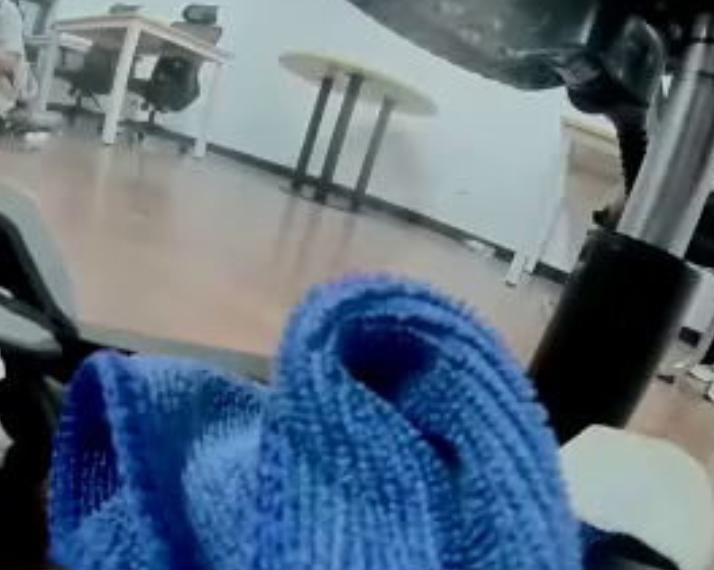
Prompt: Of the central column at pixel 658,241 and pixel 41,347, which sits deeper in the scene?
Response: I'd go with pixel 41,347.

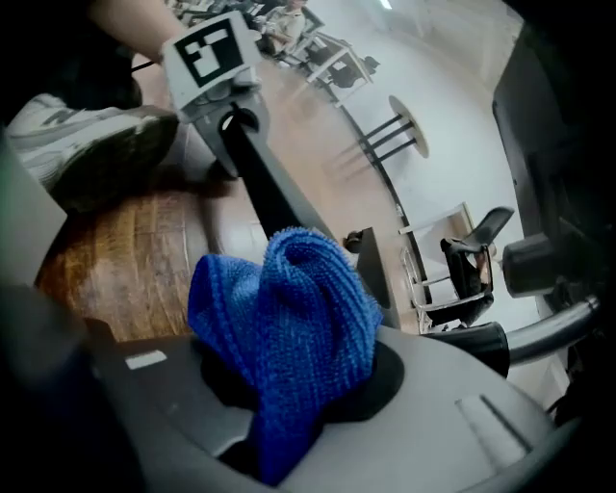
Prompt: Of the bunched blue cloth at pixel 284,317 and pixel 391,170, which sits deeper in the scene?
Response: I'd go with pixel 391,170.

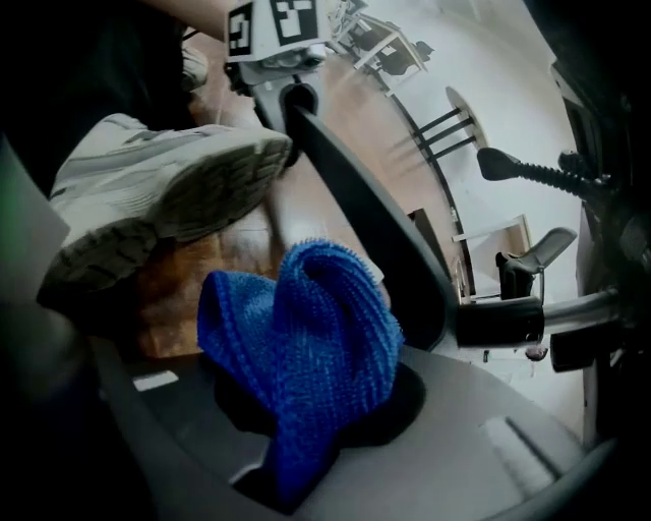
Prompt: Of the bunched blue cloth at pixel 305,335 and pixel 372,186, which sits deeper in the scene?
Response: I'd go with pixel 372,186.

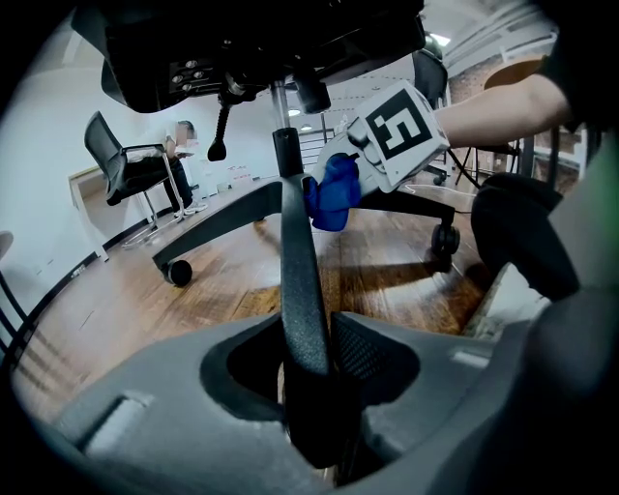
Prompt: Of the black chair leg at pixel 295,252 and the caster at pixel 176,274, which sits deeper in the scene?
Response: I'd go with the caster.

